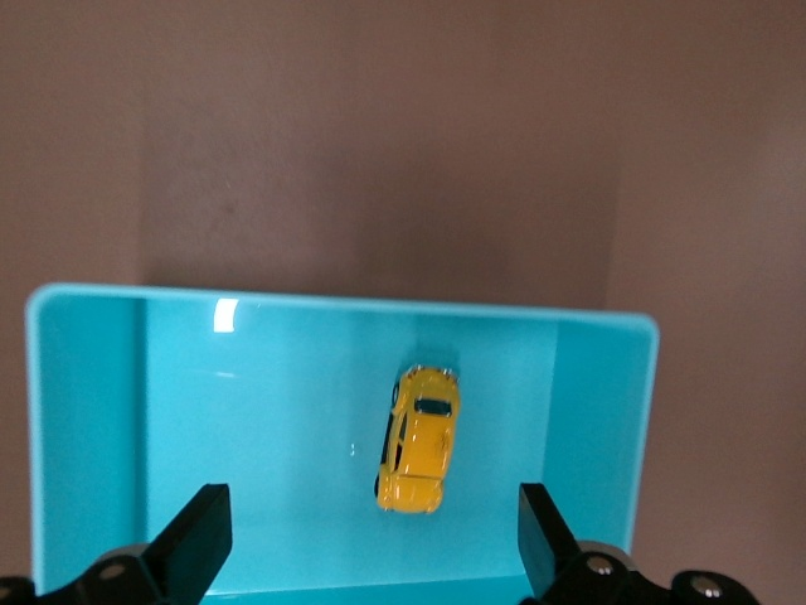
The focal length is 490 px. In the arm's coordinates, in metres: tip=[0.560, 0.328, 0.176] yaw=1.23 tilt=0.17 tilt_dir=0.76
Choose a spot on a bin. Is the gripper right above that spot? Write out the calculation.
Bin: at (88, 430)
Spot straight below the gripper: (352, 354)
Gap right in the image ≈ -0.147 m
Gap up in the image ≈ -0.018 m
Image right, in the arm's axes = (cos(yaw), sin(yaw)) = (cos(1.23), sin(1.23)) = (0.334, 0.942)
Image up, in the arm's axes = (-sin(yaw), cos(yaw)) = (-0.942, 0.334)
Move = gap right × image right + gap up × image up = -0.147 × (0.334, 0.942) + (-0.018) × (-0.942, 0.334) = (-0.032, -0.144) m
Target = tip + move = (0.560, 0.328) + (-0.032, -0.144) = (0.528, 0.184) m
Length of the move = √((-0.032)² + (-0.144)²) = 0.148 m
Lined up (within 0.02 m)? 0.148 ≥ 0.02, so no
